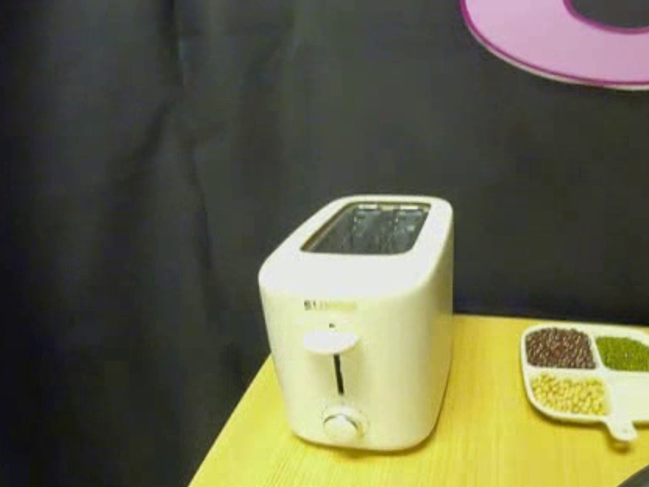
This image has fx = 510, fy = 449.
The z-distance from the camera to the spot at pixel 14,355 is 40.2 centimetres.
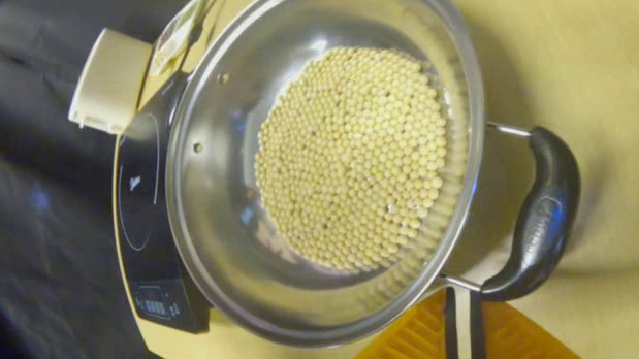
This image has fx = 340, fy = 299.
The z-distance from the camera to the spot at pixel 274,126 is 32.0 centimetres.
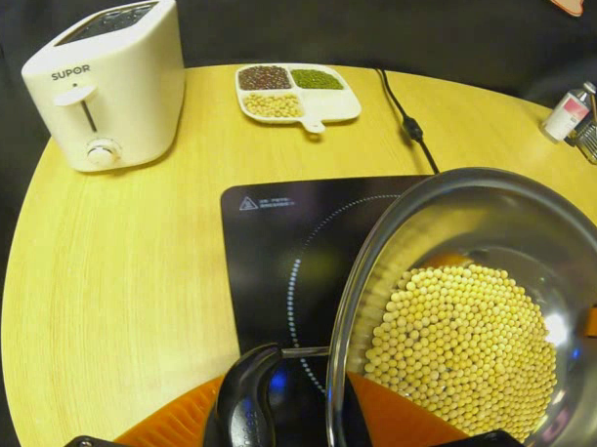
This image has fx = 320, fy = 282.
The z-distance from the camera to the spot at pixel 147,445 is 6.4 centimetres.
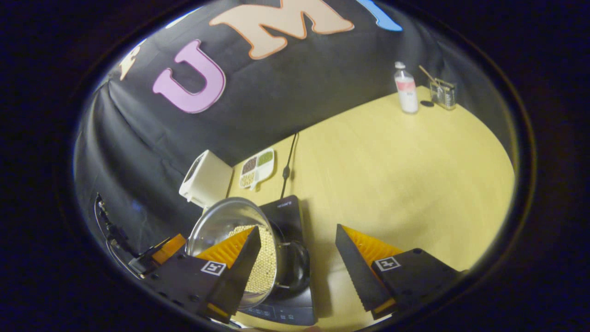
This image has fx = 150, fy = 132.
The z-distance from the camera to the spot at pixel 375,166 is 31.0 centimetres.
